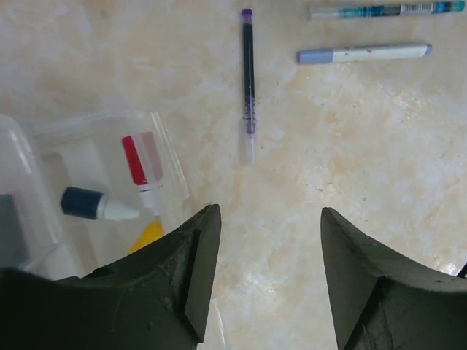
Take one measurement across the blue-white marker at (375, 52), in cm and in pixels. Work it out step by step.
Actual size ~ 12.5 cm
Endpoints: (297, 57), (431, 50)
Apparent size = sqrt((431 - 297)**2 + (57 - 50)**2) = 134 px
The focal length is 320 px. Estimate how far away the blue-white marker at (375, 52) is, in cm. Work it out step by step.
Distance from the camera = focal length * actual size / apparent size = 320 * 12.5 / 134 = 29.9 cm
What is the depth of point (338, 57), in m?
0.29
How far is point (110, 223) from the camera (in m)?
0.24
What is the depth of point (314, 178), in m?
0.32
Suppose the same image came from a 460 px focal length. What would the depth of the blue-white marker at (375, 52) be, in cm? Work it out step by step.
Distance from the camera = focal length * actual size / apparent size = 460 * 12.5 / 134 = 42.9 cm
